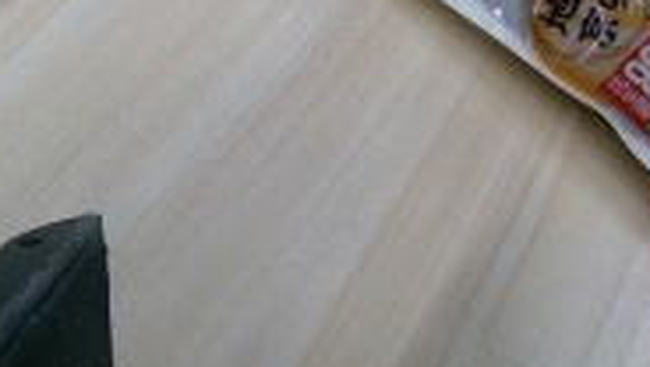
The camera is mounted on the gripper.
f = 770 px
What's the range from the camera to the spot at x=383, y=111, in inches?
6.4 inches

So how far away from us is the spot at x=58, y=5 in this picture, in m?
0.165 meters

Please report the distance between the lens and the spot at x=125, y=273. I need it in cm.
14.0 centimeters

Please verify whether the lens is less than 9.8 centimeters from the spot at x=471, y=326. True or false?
False

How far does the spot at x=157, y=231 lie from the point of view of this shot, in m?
0.144 meters

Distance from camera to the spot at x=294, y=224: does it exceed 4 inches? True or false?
True

